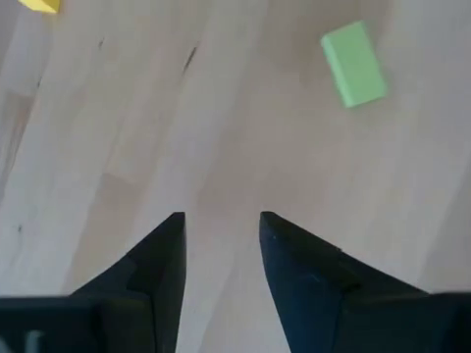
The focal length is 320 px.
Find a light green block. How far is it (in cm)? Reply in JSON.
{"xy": [346, 43], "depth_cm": 25.4}
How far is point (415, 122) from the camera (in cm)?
24.7
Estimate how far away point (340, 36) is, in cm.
25.6
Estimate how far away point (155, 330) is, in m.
0.062
